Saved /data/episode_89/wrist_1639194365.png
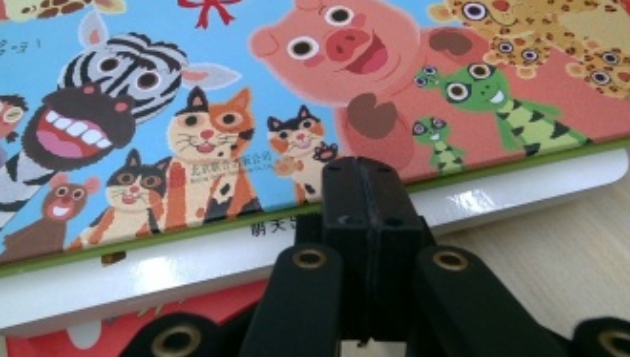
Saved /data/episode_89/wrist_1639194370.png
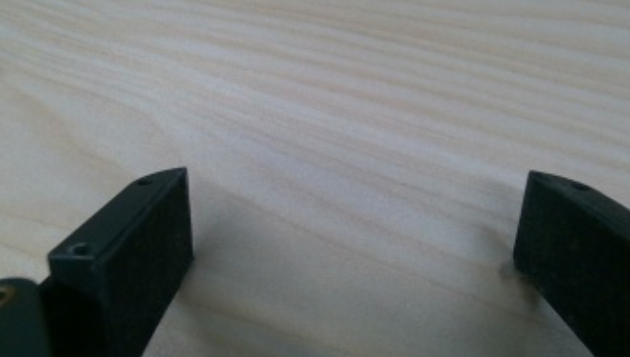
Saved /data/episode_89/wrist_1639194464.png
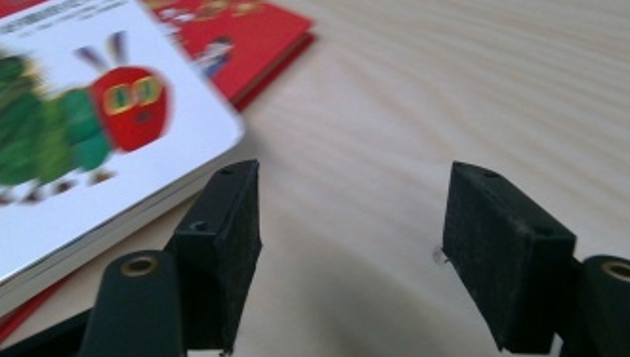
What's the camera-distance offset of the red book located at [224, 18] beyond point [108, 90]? 3.5 centimetres
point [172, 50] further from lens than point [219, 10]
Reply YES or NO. NO
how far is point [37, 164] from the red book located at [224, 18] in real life 9.9 centimetres
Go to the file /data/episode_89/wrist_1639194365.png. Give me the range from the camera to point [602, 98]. 11.6 centimetres
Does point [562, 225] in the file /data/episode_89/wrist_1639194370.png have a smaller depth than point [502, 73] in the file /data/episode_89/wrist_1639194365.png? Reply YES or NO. YES
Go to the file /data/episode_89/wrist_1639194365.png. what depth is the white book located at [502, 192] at 11.3 centimetres
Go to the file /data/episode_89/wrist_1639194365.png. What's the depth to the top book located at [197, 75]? 12.7 centimetres
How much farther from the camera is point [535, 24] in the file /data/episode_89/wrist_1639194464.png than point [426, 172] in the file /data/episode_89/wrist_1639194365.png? 7.2 centimetres
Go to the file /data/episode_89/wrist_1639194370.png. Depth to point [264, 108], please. 12.2 centimetres
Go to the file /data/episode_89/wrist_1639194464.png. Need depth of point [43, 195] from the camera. 12.7 centimetres
